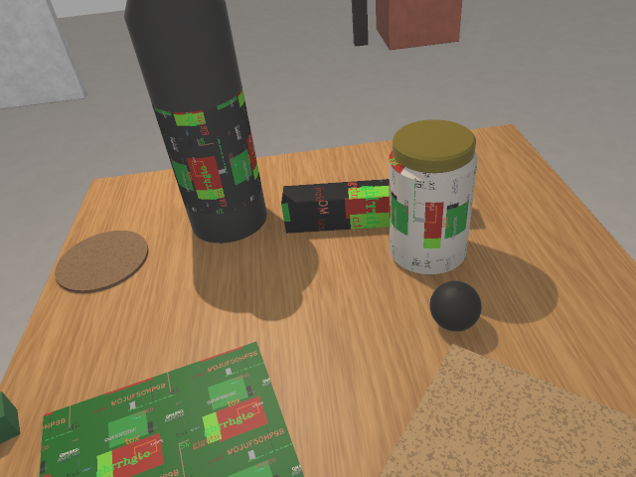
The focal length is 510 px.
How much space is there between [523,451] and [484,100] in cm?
238.7

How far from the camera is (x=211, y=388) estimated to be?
386 millimetres

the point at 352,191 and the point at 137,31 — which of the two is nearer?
the point at 137,31

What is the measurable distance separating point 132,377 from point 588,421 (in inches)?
13.60

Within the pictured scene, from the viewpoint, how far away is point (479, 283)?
47.6 centimetres

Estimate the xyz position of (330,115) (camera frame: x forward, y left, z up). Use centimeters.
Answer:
(247.4, -6.1, 59.8)

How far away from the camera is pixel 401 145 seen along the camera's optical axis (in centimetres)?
42.7

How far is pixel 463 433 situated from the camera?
0.32m

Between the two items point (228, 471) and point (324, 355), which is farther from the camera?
point (324, 355)

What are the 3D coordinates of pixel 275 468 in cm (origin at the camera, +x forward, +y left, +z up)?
(33.3, 2.7, -15.0)

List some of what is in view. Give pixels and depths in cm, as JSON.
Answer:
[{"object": "coaster", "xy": [101, 261], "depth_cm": 54.8}, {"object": "jar", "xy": [431, 195], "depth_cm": 42.5}, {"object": "ball", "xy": [455, 306], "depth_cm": 40.8}]

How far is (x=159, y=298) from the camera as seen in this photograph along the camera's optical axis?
0.50 m

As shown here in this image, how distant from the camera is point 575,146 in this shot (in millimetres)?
2054

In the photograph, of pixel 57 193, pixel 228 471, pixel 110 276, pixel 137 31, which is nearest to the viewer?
pixel 228 471

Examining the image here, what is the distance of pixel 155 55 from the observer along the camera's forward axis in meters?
0.43

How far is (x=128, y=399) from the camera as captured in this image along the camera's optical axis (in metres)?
0.39

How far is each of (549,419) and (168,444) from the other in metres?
0.25

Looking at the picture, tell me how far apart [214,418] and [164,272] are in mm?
208
